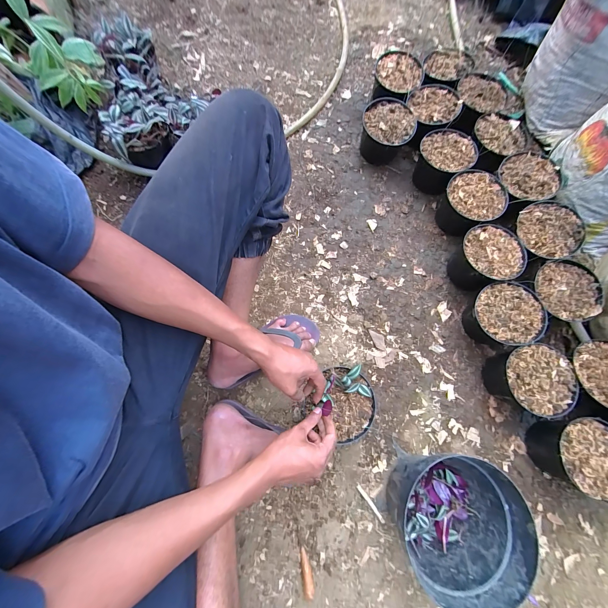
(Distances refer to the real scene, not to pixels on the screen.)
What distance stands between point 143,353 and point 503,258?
75.9 centimetres

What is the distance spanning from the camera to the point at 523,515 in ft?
1.49

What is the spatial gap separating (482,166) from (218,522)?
0.92m

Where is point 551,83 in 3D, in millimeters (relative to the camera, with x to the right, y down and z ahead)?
(684, -609, 730)

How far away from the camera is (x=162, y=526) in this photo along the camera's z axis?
0.30 m

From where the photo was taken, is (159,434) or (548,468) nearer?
(159,434)

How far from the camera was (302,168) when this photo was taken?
815mm

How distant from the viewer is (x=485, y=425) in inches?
24.60

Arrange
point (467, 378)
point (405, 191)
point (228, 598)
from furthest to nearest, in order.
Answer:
1. point (405, 191)
2. point (467, 378)
3. point (228, 598)

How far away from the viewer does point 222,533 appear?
41.6 centimetres

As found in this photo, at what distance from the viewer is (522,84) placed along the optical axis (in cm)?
85.8

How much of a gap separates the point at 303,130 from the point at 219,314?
2.512 feet

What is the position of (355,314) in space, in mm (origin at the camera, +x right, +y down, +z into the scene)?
(134, 27, 691)

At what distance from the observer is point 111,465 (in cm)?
33.5

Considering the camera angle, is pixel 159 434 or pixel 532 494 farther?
pixel 532 494

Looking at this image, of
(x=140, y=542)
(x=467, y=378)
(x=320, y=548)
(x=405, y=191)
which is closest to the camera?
(x=140, y=542)

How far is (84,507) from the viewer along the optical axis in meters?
0.31

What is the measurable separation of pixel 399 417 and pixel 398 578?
30.2 cm

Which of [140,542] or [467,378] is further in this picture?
[467,378]

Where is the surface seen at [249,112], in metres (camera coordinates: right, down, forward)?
(-0.076, -0.263, 0.363)

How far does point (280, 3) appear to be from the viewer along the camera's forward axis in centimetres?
102.1

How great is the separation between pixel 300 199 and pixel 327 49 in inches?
25.57

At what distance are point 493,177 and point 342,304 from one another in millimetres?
502
